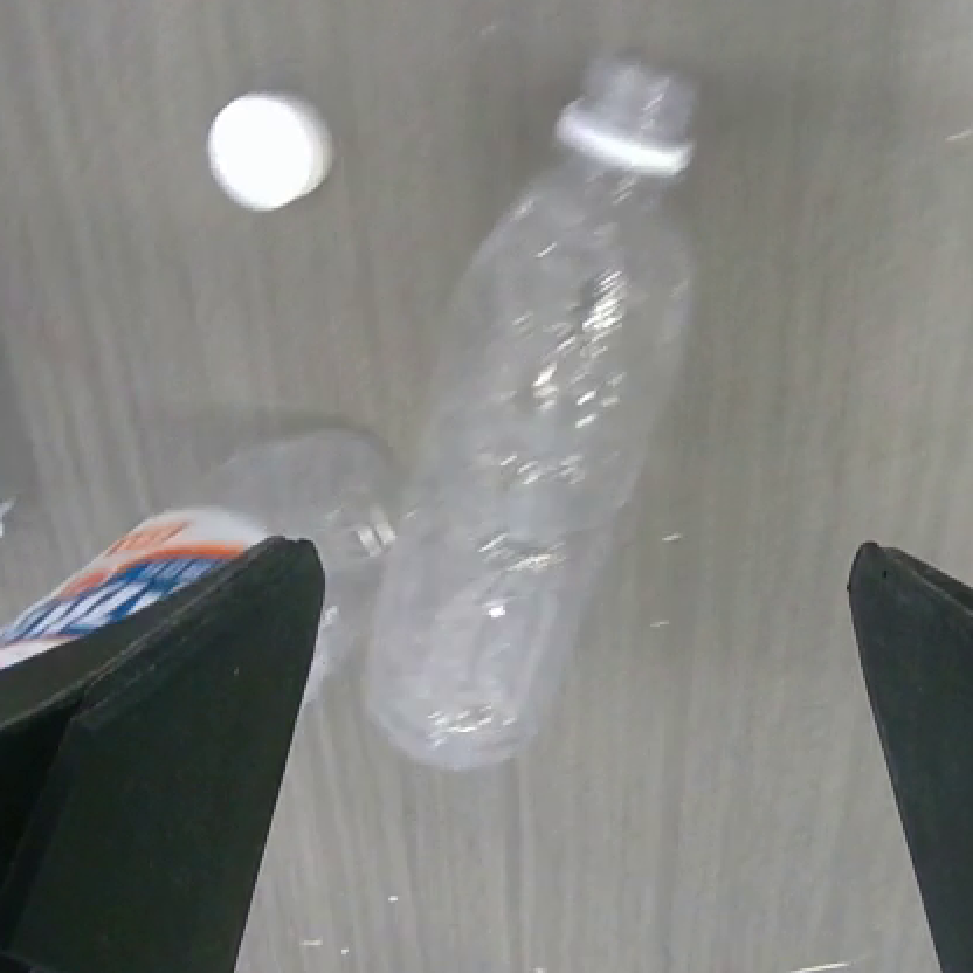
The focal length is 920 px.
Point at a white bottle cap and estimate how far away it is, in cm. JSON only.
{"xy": [267, 139], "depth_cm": 26.1}
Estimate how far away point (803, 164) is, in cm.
24.0
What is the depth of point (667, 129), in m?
0.245
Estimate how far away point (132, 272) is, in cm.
30.8
